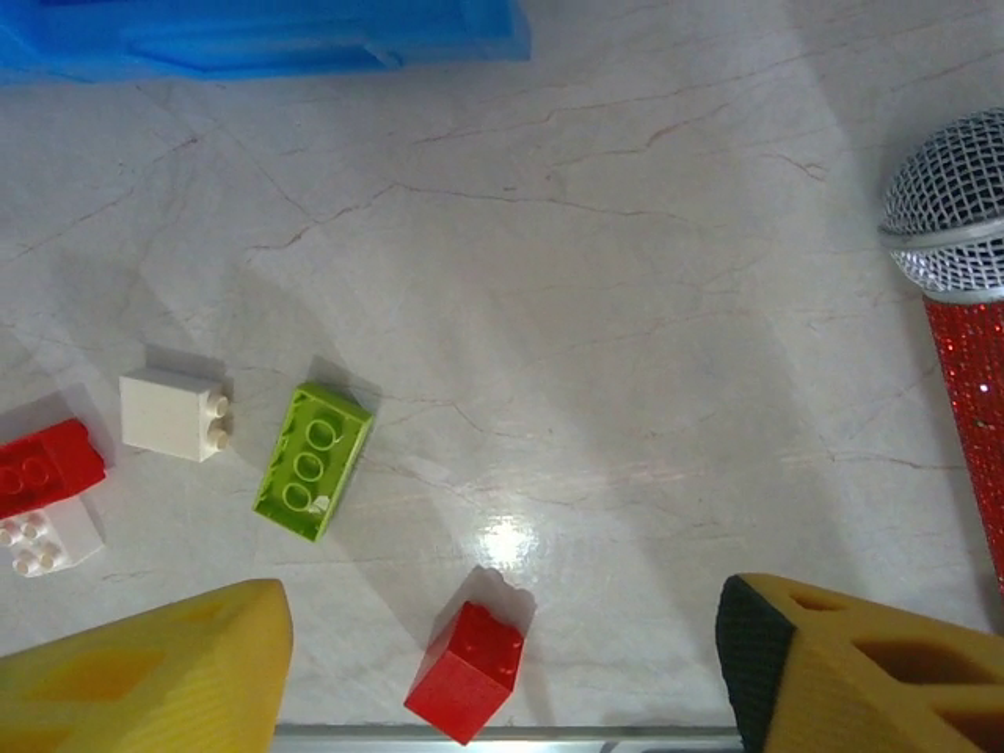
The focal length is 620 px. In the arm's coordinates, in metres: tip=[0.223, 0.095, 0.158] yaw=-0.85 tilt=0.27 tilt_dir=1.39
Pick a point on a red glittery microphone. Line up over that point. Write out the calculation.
Red glittery microphone: at (949, 236)
Going straight down, the gripper lands at: (569, 377)
Error right in the image ≈ 0.101 m
Error up in the image ≈ 0.053 m
Image right, in the arm's axes = (cos(yaw), sin(yaw)) = (cos(-0.85), sin(-0.85)) = (0.660, -0.751)
Image up, in the arm's axes = (-sin(yaw), cos(yaw)) = (0.751, 0.660)
Move = error right × image right + error up × image up = 0.101 × (0.660, -0.751) + 0.053 × (0.751, 0.660) = (0.106, -0.041) m
New position = tip + move = (0.223, 0.095) + (0.106, -0.041) = (0.329, 0.054) m
Length of the move = √(0.106² + (-0.041)²) = 0.114 m
Already lined up (within 0.02 m)? 0.114 ≥ 0.02, so no
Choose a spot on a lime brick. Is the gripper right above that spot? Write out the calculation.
Lime brick: at (312, 460)
Going straight down, the gripper lands at: (569, 377)
Error right in the image ≈ -0.105 m
Error up in the image ≈ -0.038 m
Image right, in the arm's axes = (cos(yaw), sin(yaw)) = (cos(-0.85), sin(-0.85)) = (0.660, -0.751)
Image up, in the arm's axes = (-sin(yaw), cos(yaw)) = (0.751, 0.660)
Move = error right × image right + error up × image up = -0.105 × (0.660, -0.751) + (-0.038) × (0.751, 0.660) = (-0.098, 0.054) m
New position = tip + move = (0.223, 0.095) + (-0.098, 0.054) = (0.125, 0.149) m
Length of the move = √((-0.098)² + 0.054²) = 0.112 m
Lined up (within 0.02 m)? 0.112 ≥ 0.02, so no
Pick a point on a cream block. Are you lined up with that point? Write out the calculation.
Cream block: at (173, 416)
Going straight down, the gripper lands at: (569, 377)
Error right in the image ≈ -0.163 m
Error up in the image ≈ -0.019 m
Image right, in the arm's axes = (cos(yaw), sin(yaw)) = (cos(-0.85), sin(-0.85)) = (0.660, -0.751)
Image up, in the arm's axes = (-sin(yaw), cos(yaw)) = (0.751, 0.660)
Move = error right × image right + error up × image up = -0.163 × (0.660, -0.751) + (-0.019) × (0.751, 0.660) = (-0.122, 0.110) m
New position = tip + move = (0.223, 0.095) + (-0.122, 0.110) = (0.101, 0.205) m
Length of the move = √((-0.122)² + 0.110²) = 0.164 m
Lined up (within 0.02 m)? 0.164 ≥ 0.02, so no
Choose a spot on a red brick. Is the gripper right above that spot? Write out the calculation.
Red brick: at (466, 672)
Going straight down, the gripper lands at: (569, 377)
Error right in the image ≈ -0.036 m
Error up in the image ≈ -0.116 m
Image right, in the arm's axes = (cos(yaw), sin(yaw)) = (cos(-0.85), sin(-0.85)) = (0.660, -0.751)
Image up, in the arm's axes = (-sin(yaw), cos(yaw)) = (0.751, 0.660)
Move = error right × image right + error up × image up = -0.036 × (0.660, -0.751) + (-0.116) × (0.751, 0.660) = (-0.111, -0.050) m
New position = tip + move = (0.223, 0.095) + (-0.111, -0.050) = (0.112, 0.045) m
Length of the move = √((-0.111)² + (-0.050)²) = 0.122 m
Lined up (within 0.02 m)? 0.122 ≥ 0.02, so no
